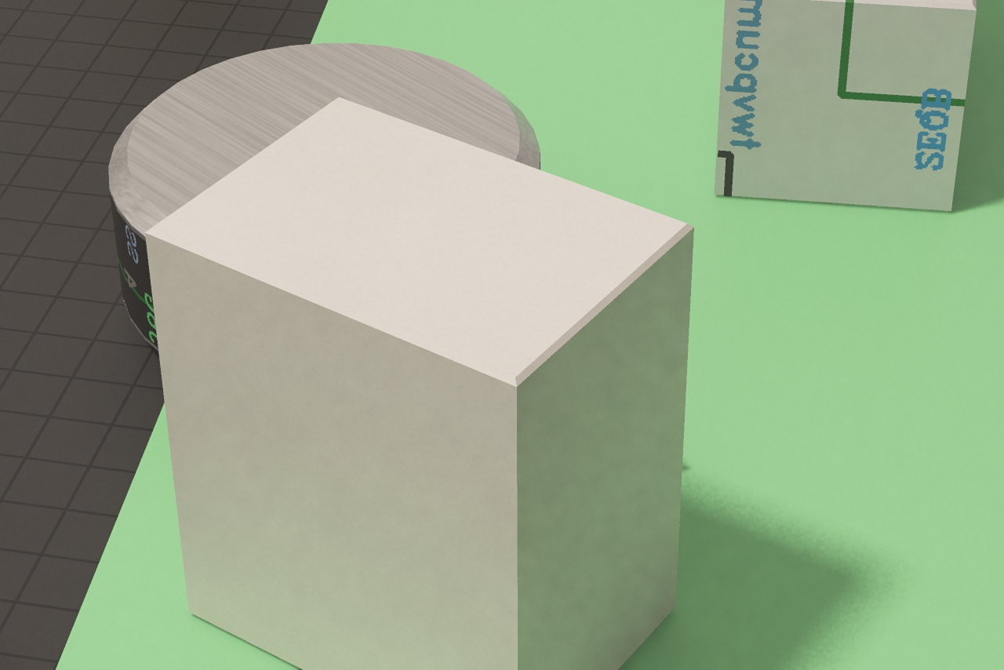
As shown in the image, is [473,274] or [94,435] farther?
[94,435]

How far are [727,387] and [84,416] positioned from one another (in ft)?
0.407

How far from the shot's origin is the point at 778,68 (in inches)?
19.47

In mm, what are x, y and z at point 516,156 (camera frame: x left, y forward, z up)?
(-3, 464, 35)

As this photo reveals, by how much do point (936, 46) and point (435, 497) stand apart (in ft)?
0.602

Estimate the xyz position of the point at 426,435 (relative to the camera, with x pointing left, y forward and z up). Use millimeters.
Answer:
(11, 350, -15)

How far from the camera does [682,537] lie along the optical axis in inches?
16.80

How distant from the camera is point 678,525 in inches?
15.73

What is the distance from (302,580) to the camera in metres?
0.386

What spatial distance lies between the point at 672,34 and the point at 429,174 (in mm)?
209

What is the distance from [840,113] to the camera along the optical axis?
0.499m

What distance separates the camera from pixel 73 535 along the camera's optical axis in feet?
1.419

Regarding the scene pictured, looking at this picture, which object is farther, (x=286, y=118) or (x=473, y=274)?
(x=286, y=118)

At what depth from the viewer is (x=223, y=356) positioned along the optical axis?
1.209ft

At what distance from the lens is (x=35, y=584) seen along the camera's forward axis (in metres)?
0.422

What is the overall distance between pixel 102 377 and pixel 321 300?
0.133m

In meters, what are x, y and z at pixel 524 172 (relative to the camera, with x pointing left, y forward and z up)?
(-0.004, 0.376, 0.026)

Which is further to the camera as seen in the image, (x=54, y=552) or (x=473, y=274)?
(x=54, y=552)

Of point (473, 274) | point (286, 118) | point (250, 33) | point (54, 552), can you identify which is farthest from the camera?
point (250, 33)

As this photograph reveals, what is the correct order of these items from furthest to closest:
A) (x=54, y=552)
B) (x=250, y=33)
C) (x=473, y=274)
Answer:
(x=250, y=33)
(x=54, y=552)
(x=473, y=274)

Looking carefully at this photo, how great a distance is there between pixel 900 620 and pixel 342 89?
0.525ft

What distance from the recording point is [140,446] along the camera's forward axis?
45.3cm

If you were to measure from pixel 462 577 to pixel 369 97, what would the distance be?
14.9 cm
